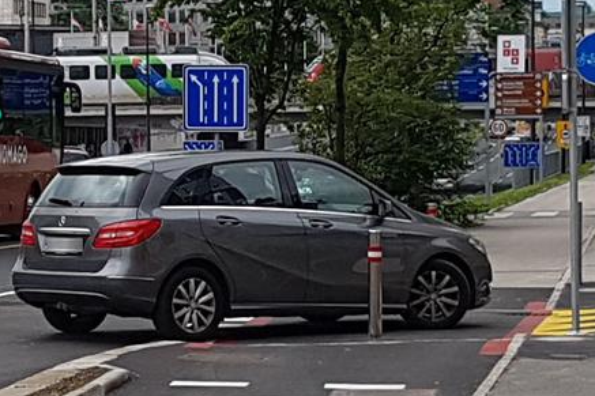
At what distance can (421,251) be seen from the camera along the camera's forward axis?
16.1 meters

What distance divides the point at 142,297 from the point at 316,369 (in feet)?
6.96

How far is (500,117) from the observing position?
175 ft

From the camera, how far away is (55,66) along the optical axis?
32.8 metres

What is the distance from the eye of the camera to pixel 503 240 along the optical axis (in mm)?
31439

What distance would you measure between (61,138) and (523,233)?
30.4ft

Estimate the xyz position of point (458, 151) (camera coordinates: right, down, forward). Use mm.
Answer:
(3073, -885, 32607)

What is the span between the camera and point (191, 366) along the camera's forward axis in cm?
1323

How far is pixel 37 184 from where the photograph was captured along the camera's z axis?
31.8m

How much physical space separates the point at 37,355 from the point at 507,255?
47.9ft

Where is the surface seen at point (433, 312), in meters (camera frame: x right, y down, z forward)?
(1.30, 1.09, 16.26)

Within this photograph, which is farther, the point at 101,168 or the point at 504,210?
the point at 504,210

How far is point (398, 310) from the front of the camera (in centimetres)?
1616

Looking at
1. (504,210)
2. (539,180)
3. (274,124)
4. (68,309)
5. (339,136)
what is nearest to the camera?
(68,309)

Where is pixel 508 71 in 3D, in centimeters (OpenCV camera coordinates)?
(602, -361, 4868)

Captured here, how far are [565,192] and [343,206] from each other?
39670 mm

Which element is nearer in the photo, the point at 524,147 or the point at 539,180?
the point at 524,147

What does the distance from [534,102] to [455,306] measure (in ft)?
91.9

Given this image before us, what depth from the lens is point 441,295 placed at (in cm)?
1628

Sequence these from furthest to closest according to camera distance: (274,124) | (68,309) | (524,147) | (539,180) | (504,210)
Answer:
(539,180)
(524,147)
(504,210)
(274,124)
(68,309)

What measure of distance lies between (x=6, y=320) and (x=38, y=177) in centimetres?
1511

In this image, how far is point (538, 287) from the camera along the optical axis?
71.4ft

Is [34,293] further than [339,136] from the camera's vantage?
No
